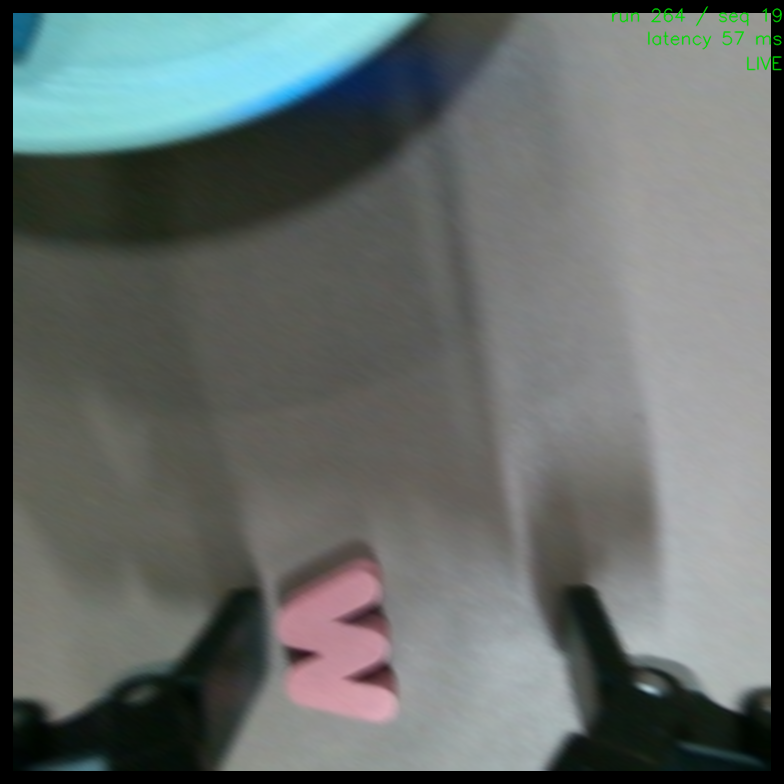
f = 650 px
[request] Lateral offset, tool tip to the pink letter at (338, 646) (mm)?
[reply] Left by 16 millimeters.
